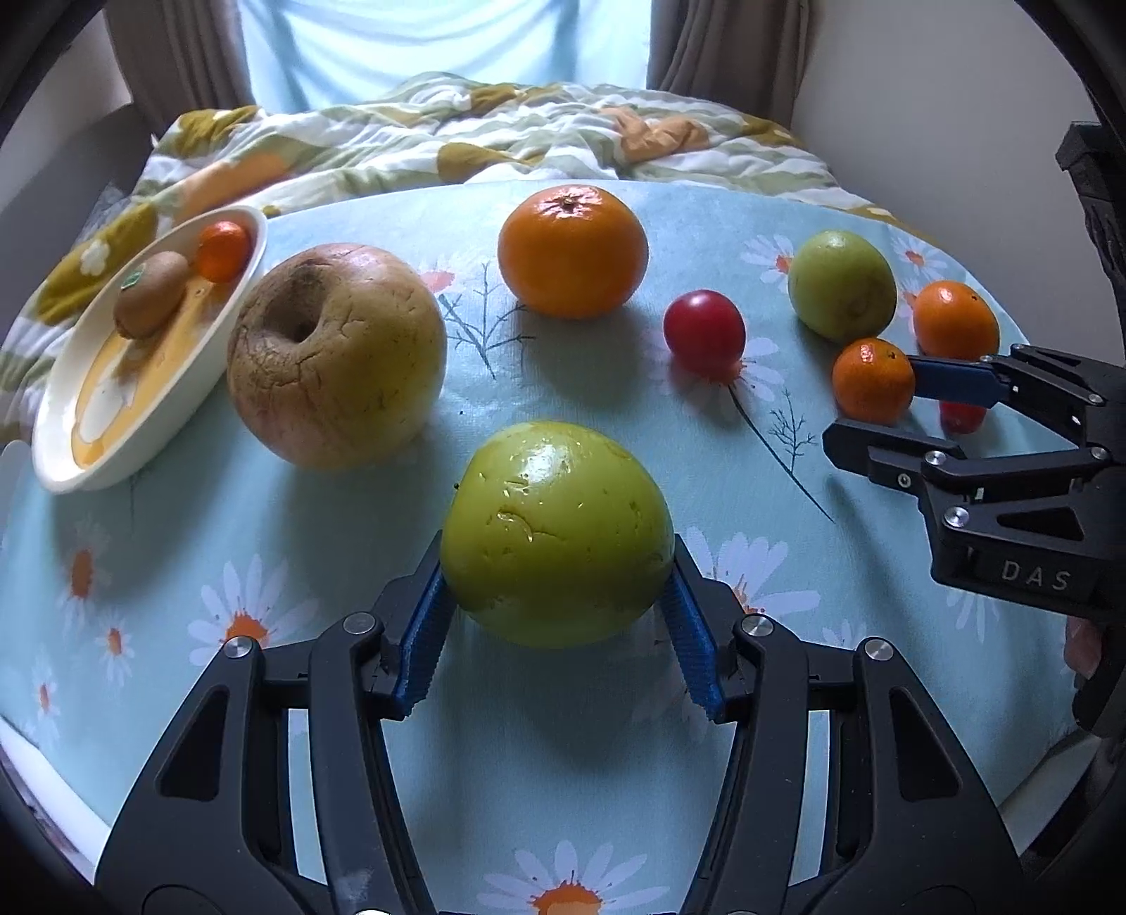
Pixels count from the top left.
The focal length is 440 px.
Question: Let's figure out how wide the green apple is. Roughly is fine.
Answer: 0.05 metres

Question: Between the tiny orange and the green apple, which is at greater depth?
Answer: The tiny orange

